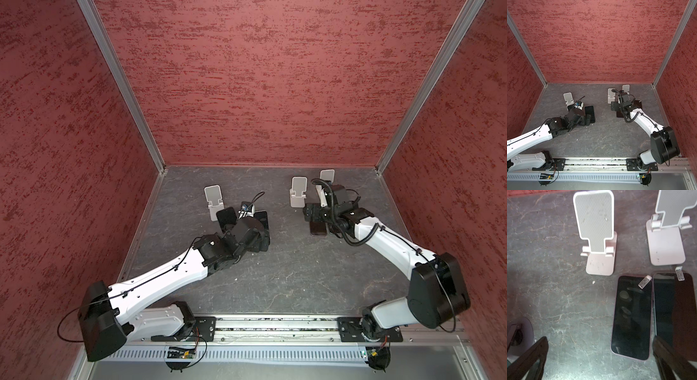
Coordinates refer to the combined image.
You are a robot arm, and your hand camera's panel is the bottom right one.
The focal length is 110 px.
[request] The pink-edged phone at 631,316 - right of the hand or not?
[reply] Yes
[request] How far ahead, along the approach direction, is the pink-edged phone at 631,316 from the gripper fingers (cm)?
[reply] About 9.9 centimetres
